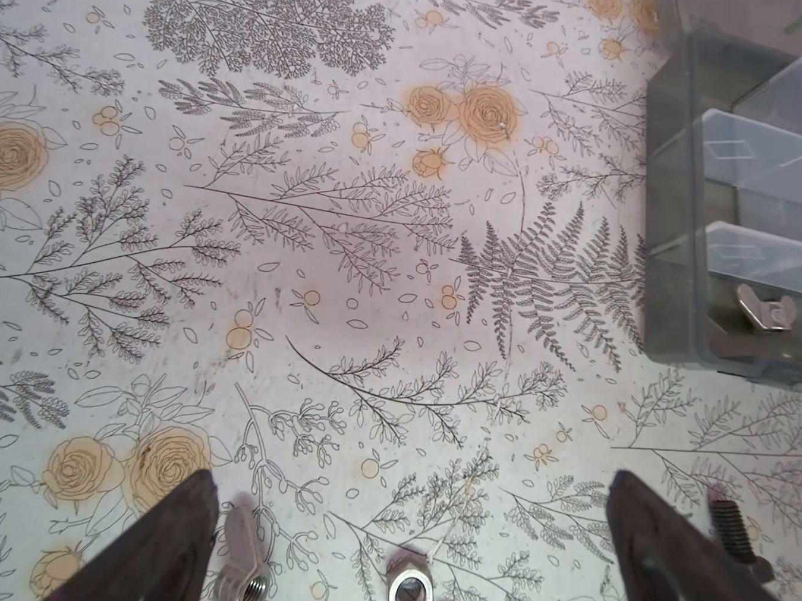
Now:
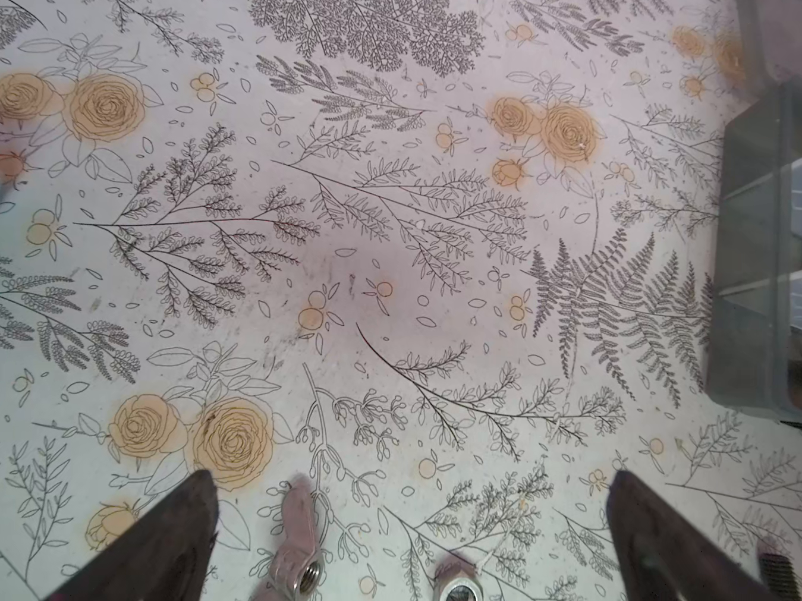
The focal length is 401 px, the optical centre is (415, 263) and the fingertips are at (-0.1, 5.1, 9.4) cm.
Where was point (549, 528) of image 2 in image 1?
[497, 508]
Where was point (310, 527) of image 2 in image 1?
[252, 543]
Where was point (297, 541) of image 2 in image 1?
[240, 558]
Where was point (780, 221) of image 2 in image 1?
[695, 175]
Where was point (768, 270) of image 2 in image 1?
[687, 226]
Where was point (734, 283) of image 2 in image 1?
[661, 242]
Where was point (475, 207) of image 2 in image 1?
[398, 203]
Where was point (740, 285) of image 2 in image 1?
[665, 243]
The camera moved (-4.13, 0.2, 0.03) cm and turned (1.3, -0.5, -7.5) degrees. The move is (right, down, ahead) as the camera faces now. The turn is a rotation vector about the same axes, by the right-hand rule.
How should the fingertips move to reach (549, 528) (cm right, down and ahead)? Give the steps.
Match in image 1: (497, 508)
Lens distortion: small
Without the rotation = (497, 508) rotated by (-1.3, 0.5, 7.5) degrees = (468, 530)
Parallax in x = 468 - 549 = -81 px
Pixels from centre = 468 - 415 = 53 px
Depth = (focal length · move right - pixels from centre · move ahead) / parallax = (401 · (-4.13) - 53 · 0.03) / (-81) = (-1656.13 - 1.59) / (-81) = -1657.72 / (-81) = 20.5 cm
Right of the camera ≈ 6.9 cm
Down from the camera ≈ 12.7 cm
From the fingertips = (right, down, depth) - fingertips = (6.9, 12.7, 20.5) - (-0.1, 5.1, 9.4) = (7.0, 7.6, 11.1) cm
Is that point where the fingertips would close? no
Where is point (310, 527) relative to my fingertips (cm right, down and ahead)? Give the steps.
Match in image 1: (252, 543)
Lens distortion: small
Without the rotation = (252, 543) rotated by (-1.3, 0.5, 7.5) degrees = (217, 532)
Parallax in x = 217 - 310 = -93 px
Pixels from centre = 217 - 415 = -198 px
Depth = (focal length · move right - pixels from centre · move ahead) / parallax = (401 · (-4.13) - (-198) · 0.03) / (-93) = (-1656.13 - (-5.94)) / (-93) = -1650.19 / (-93) = 17.7 cm
Right of the camera ≈ -4.6 cm
Down from the camera ≈ 10.9 cm
From the fingertips = (right, down, depth) - fingertips = (-4.6, 10.9, 17.7) - (-0.1, 5.1, 9.4) = (-4.5, 5.8, 8.3) cm
Is that point where the fingertips would close? no
